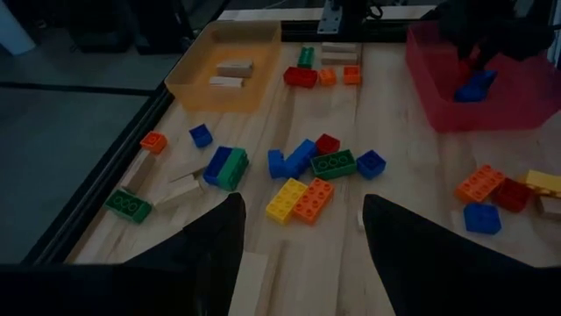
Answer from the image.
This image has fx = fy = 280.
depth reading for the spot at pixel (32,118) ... 208 cm
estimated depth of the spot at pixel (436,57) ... 60 cm
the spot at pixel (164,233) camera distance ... 42 cm
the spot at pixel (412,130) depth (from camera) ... 48 cm
